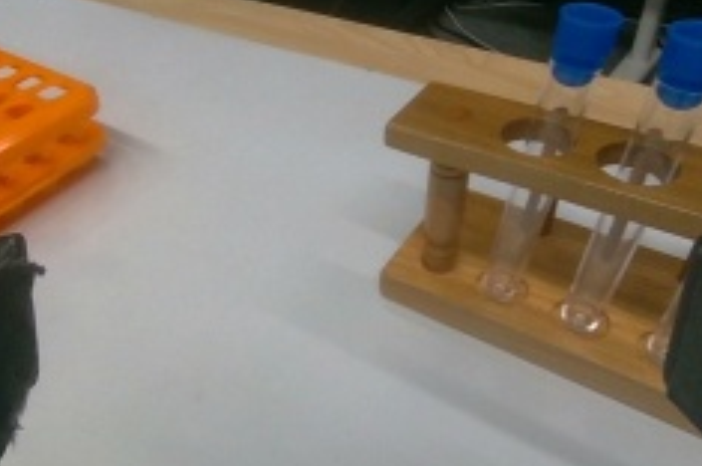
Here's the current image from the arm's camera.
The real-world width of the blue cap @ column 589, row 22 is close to 1.4 centimeters.
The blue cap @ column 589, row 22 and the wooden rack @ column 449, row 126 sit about 5.3 centimeters from each other.
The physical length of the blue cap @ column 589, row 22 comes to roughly 2.1 centimeters.
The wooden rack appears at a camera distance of 21.3 centimeters.
